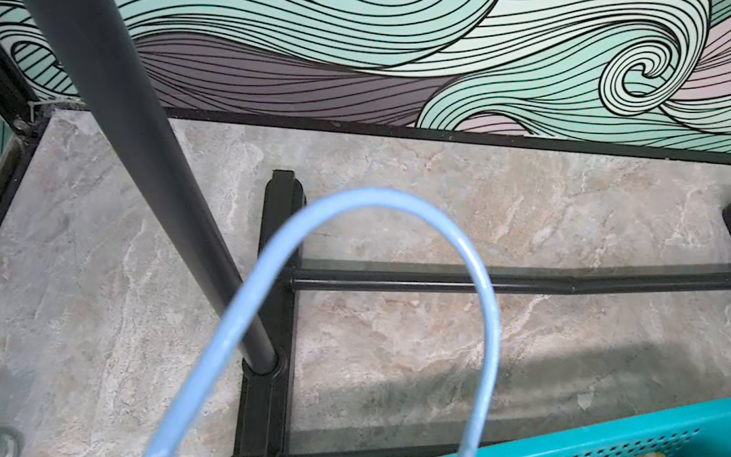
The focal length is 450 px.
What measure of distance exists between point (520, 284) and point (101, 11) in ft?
1.261

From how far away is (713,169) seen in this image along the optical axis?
1.822 ft

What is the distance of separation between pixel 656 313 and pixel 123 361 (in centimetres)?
52.2

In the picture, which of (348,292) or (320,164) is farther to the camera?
(320,164)

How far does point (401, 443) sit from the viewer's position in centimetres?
38.3

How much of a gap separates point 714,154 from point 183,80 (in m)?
0.693

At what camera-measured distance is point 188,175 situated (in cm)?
21.8

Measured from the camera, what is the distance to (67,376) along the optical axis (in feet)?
1.398

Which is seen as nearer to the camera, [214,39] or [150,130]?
[150,130]

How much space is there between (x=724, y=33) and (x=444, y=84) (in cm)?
33.1

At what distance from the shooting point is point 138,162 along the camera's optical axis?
19.9cm

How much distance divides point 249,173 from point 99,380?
0.234 metres

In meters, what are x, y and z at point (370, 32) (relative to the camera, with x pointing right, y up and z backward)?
(0.012, 0.198, -0.534)

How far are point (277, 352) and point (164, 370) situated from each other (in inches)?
4.27

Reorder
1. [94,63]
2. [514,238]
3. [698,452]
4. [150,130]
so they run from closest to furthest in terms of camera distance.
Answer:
[94,63], [150,130], [698,452], [514,238]

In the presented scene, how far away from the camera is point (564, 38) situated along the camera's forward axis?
512 millimetres

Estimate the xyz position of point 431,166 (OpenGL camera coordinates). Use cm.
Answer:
(8.3, 6.8, -55.4)

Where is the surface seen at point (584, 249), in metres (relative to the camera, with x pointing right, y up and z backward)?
(0.252, -0.022, -0.488)

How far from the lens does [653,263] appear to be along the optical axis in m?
0.477

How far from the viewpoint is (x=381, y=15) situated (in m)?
0.519

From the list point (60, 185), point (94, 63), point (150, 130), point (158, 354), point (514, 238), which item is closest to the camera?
point (94, 63)

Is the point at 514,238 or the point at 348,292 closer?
the point at 348,292

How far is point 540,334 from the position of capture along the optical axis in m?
0.434
